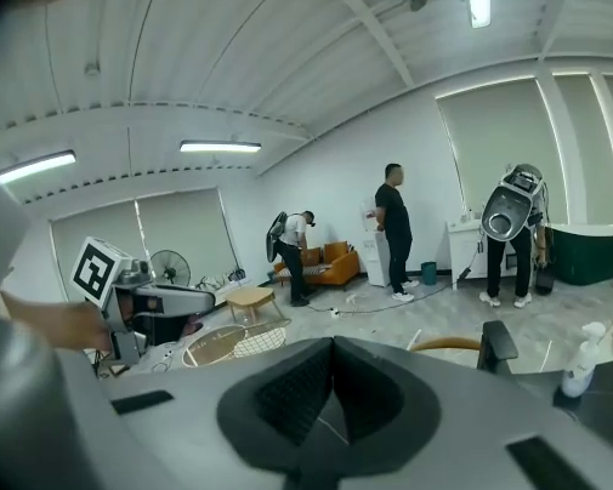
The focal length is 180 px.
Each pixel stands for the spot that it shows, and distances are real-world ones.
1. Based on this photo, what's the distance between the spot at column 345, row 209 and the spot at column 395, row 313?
1.92 m
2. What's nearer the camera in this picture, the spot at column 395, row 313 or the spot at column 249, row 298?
The spot at column 395, row 313
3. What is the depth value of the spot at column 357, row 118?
2.52 m
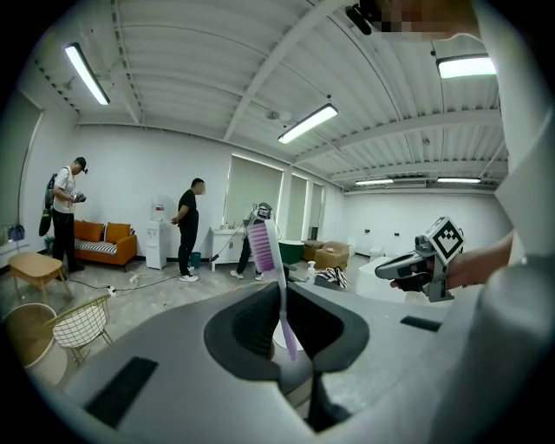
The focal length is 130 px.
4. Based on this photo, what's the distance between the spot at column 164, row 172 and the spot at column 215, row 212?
1.35 m
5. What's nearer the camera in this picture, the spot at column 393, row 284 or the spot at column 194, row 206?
The spot at column 393, row 284
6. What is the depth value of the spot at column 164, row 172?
1.99 m
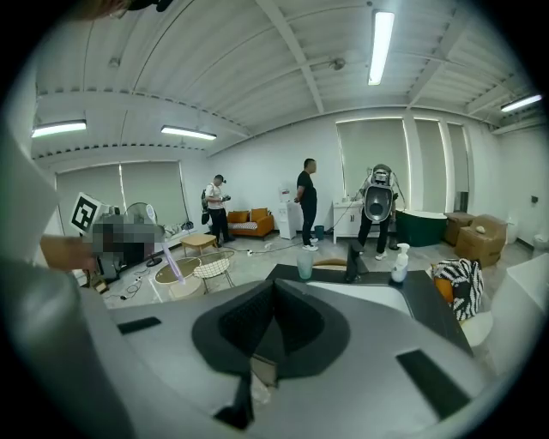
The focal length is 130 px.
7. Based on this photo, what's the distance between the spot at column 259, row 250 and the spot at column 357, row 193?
2.23 m
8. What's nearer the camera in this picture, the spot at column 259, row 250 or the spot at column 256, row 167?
The spot at column 259, row 250
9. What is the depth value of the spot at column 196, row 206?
3.85 m
